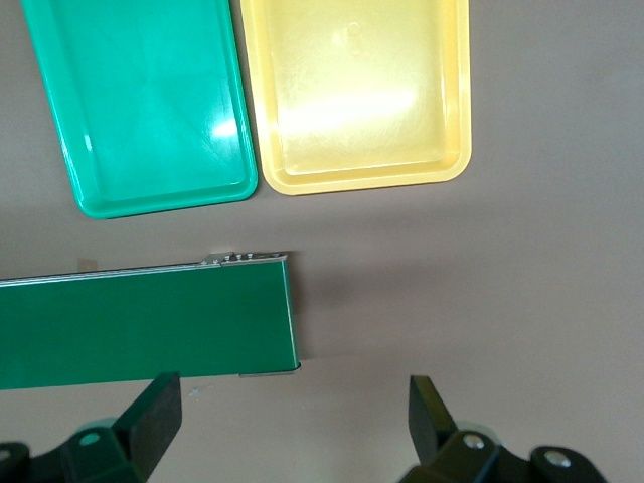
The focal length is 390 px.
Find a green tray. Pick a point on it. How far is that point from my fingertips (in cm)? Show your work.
Where the fingertips would meet: pixel (298, 384), depth ~ 16.4 cm
Green tray: pixel (142, 77), depth ~ 50.9 cm
Forward = object depth - fingertip depth = 50.9 - 16.4 = 34.5 cm
Right of the fingertips ~ -22.9 cm
Down from the fingertips ~ -27.8 cm
Distance = sqrt(forward**2 + right**2 + down**2) = sqrt(34.5**2 + (-22.9)**2 + (-27.8)**2) = 49.9 cm
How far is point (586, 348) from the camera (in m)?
0.564
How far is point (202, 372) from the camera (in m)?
0.520
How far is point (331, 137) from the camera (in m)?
0.514
